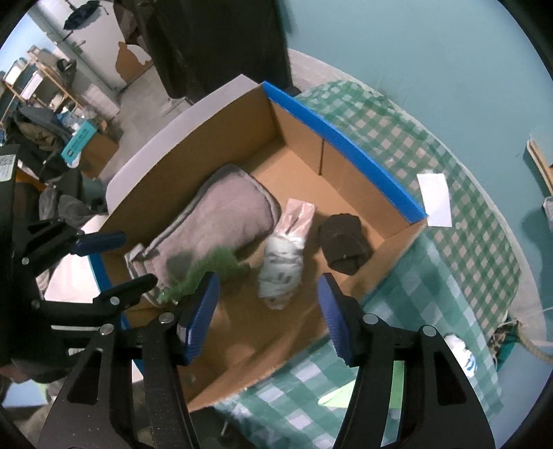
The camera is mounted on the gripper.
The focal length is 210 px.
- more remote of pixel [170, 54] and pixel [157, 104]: pixel [157, 104]
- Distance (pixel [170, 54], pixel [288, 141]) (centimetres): 71.2
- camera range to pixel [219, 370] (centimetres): 23.9
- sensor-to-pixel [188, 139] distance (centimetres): 21.1
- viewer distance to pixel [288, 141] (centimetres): 28.5
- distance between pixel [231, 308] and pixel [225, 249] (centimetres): 8.5
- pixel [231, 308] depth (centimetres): 25.9
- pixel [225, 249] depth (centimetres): 23.4
